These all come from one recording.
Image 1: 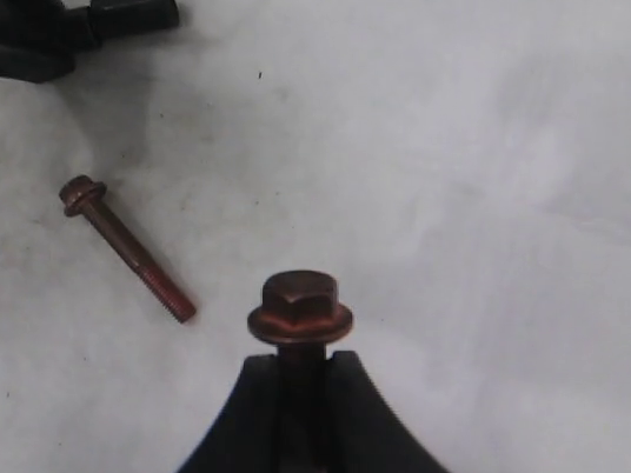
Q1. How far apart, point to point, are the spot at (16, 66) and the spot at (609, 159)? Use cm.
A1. 23cm

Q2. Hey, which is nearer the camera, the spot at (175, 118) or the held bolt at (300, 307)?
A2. The held bolt at (300, 307)

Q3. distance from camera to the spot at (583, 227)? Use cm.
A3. 23cm

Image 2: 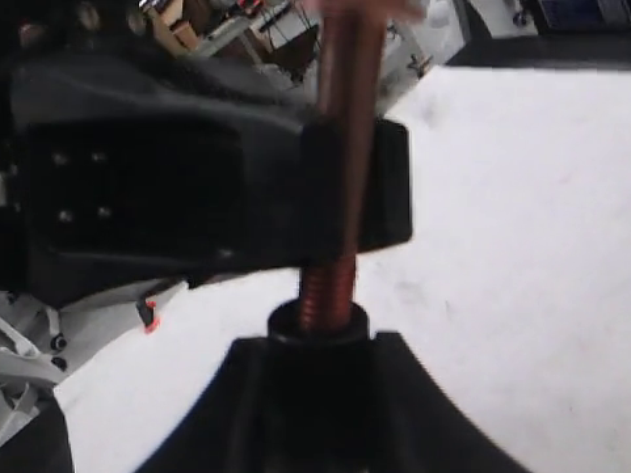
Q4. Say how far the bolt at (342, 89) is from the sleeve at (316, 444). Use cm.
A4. 6cm

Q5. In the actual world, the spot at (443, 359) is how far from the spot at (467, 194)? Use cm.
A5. 18cm

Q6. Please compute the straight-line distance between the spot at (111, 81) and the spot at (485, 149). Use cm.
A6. 53cm

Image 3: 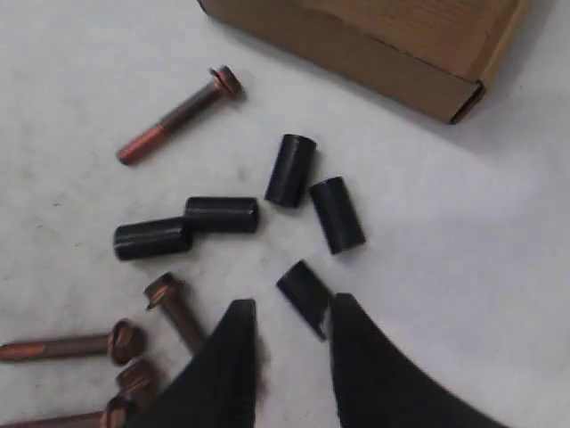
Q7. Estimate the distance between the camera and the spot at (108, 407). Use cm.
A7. 19cm

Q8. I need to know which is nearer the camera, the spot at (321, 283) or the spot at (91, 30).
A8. The spot at (321, 283)

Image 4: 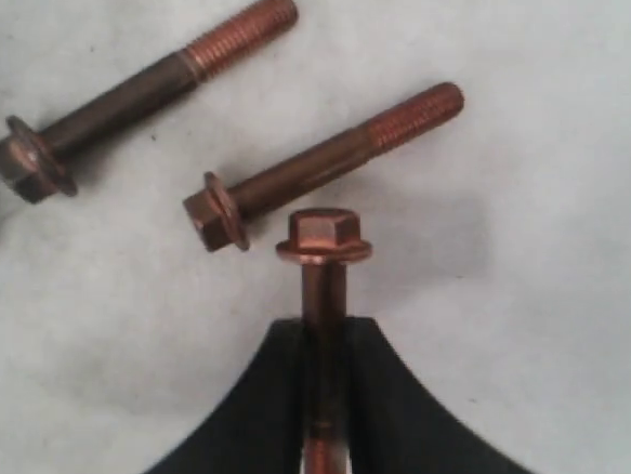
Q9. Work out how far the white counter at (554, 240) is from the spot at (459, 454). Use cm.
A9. 9cm

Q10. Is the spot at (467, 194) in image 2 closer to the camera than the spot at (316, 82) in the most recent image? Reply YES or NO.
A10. NO

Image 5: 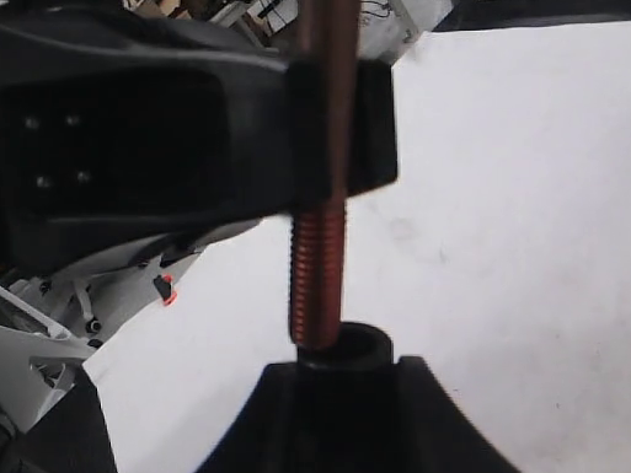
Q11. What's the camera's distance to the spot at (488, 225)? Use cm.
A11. 45cm

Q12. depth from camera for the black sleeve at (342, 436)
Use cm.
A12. 10cm

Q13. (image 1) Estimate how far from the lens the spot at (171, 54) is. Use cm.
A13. 24cm

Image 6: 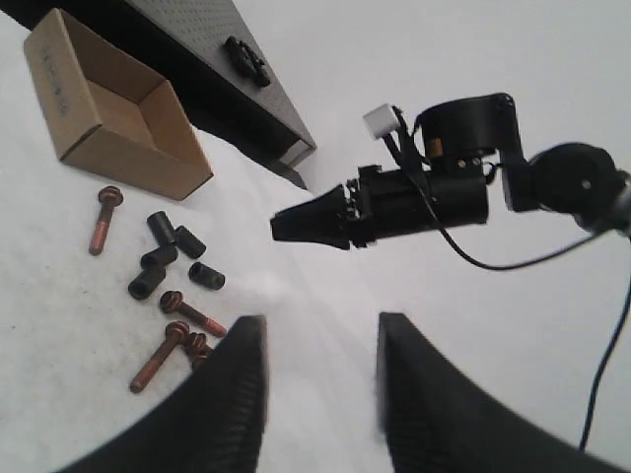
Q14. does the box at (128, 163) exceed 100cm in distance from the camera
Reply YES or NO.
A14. NO

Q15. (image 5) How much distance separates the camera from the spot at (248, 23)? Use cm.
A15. 287cm

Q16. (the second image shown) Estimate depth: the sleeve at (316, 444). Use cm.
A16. 10cm

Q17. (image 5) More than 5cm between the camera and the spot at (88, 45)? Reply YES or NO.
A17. YES

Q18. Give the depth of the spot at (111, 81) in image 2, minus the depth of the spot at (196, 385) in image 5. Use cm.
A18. -42cm

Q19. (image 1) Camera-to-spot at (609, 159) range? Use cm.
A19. 23cm

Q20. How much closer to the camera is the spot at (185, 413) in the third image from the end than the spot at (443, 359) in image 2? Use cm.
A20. 31cm

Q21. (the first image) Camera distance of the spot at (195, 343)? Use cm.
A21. 23cm

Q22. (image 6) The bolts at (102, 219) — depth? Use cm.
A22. 40cm

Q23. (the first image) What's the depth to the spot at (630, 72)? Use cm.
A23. 23cm

